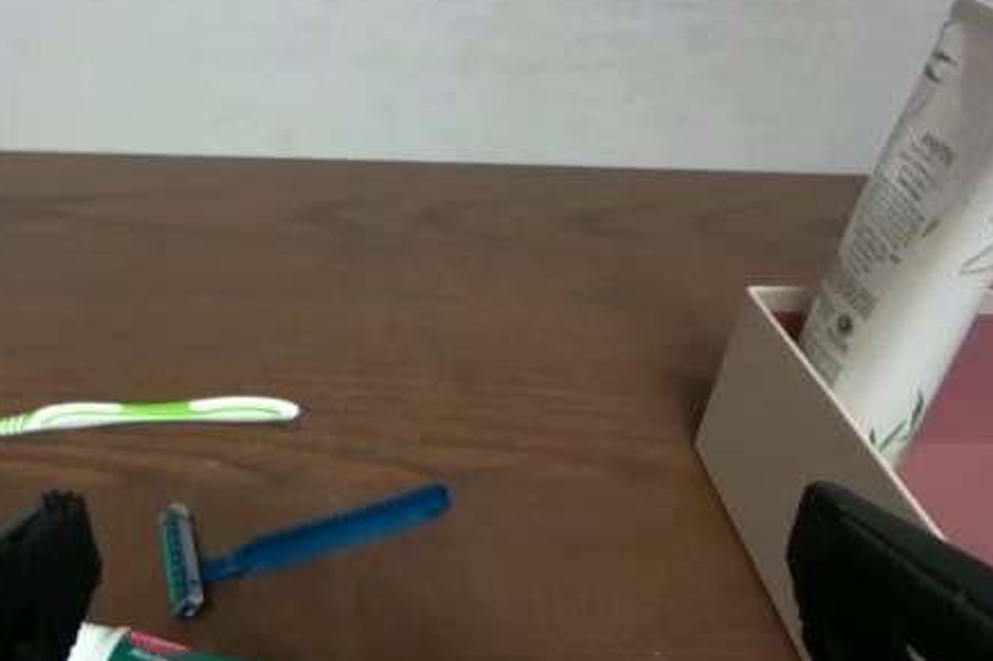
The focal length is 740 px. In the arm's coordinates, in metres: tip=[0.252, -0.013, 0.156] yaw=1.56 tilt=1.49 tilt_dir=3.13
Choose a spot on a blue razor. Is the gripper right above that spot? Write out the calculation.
Blue razor: pixel (276, 549)
Spot straight below the gripper: below the picture
Error right in the picture ≈ -0.045 m
Error up in the picture ≈ 0.127 m
Picture right, in the arm's axes = (cos(yaw), sin(yaw)) = (cos(1.56), sin(1.56)) = (0.011, 1.000)
Picture up, in the arm's axes = (-sin(yaw), cos(yaw)) = (-1.000, 0.011)
Move = error right × picture right + error up × picture up = -0.045 × (0.011, 1.000) + 0.127 × (-1.000, 0.011) = (-0.127, -0.044) m
Goal = tip + move = (0.252, -0.013) + (-0.127, -0.044) = (0.125, -0.057) m
Length of the move = √((-0.127)² + (-0.044)²) = 0.134 m
Lined up (within 0.02 m)? 0.134 ≥ 0.02, so no
